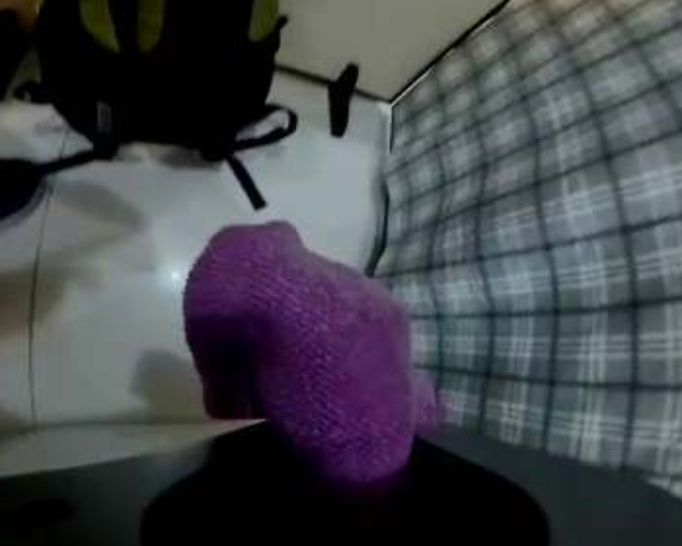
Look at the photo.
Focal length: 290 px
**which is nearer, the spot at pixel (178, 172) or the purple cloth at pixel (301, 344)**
The purple cloth at pixel (301, 344).

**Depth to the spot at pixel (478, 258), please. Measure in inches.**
~14.6 in.

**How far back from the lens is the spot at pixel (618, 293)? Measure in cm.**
~22.2 cm.

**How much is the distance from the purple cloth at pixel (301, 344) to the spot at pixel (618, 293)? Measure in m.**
~0.319 m.

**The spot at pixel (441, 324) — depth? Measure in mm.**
~429 mm.

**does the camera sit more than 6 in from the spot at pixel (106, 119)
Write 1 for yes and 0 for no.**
1

